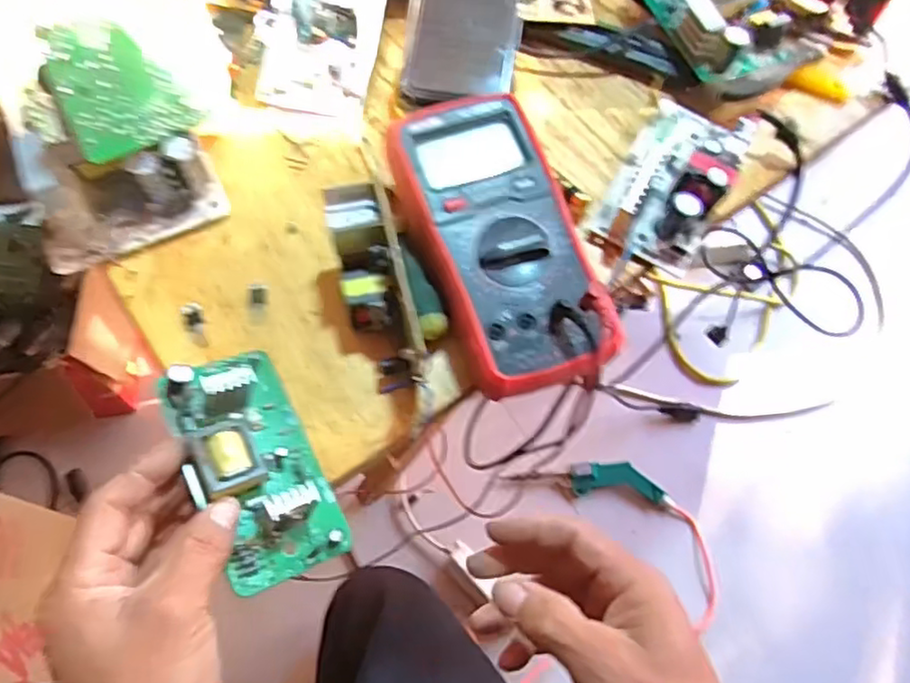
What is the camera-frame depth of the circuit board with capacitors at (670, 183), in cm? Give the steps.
Edges: (709, 120), (625, 259)
Physical span parallel to the image plane ≈ 10.7 cm
Span in the image = √((709 - 625)² + (259 - 120)²) = 162 px
Focal length ≈ 660 px
Depth = focal length · physical span / span in the image = 660 · 10.7 / 162 = 43.6 cm
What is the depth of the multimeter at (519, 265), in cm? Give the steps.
Edges: (437, 103), (562, 383)
Physical span parallel to the image plane ≈ 17.8 cm
Span in the image = √((562 - 437)² + (383 - 103)²) = 307 px
Depth = focal length · physical span / span in the image = 660 · 17.8 / 307 = 38.3 cm
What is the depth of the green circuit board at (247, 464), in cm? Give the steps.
Edges: (199, 364), (298, 576)
Physical span parallel to the image plane ≈ 12.3 cm
Span in the image = √((298 - 199)² + (576 - 364)²) = 234 px
Depth = focal length · physical span / span in the image = 660 · 12.3 / 234 = 34.7 cm
